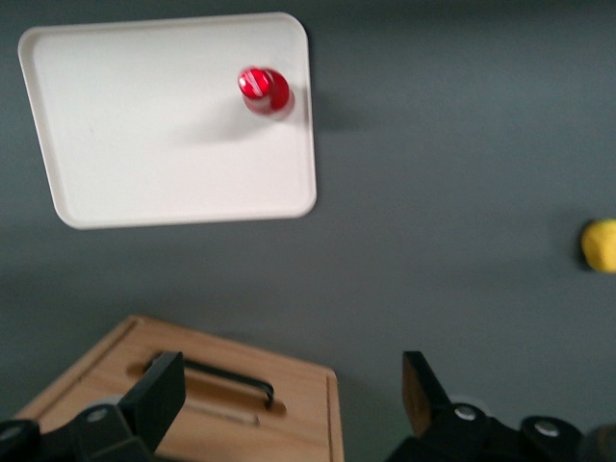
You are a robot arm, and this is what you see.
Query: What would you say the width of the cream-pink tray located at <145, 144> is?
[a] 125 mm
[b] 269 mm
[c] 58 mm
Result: b
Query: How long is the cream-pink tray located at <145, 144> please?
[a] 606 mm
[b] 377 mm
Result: b
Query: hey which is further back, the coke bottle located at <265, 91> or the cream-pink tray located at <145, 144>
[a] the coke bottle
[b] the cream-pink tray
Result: b
